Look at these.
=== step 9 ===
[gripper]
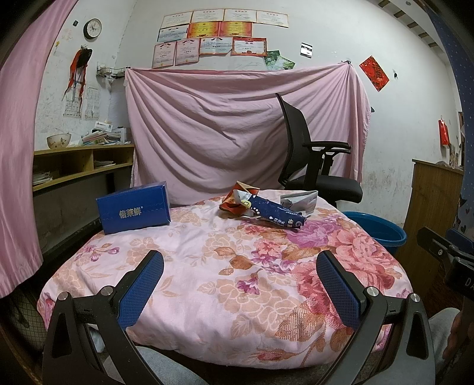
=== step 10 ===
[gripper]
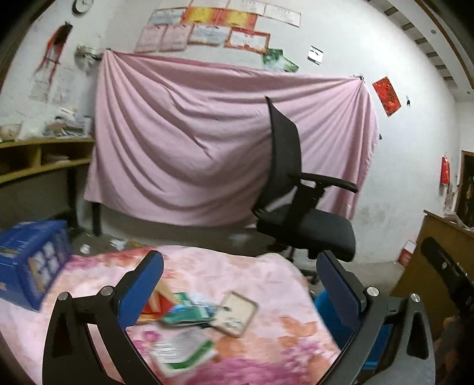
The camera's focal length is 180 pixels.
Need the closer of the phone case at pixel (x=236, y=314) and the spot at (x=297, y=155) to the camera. phone case at pixel (x=236, y=314)
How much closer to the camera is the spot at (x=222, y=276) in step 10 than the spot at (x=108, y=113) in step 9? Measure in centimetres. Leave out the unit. 85.0
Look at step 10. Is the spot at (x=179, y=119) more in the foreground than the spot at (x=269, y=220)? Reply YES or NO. NO
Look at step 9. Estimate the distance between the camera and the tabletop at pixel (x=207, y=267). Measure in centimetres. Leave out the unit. 23.3
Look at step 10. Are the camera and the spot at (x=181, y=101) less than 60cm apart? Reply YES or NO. NO
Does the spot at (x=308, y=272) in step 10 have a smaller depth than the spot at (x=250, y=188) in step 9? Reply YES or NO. NO
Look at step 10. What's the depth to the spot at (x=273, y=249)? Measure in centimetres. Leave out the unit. 63.7
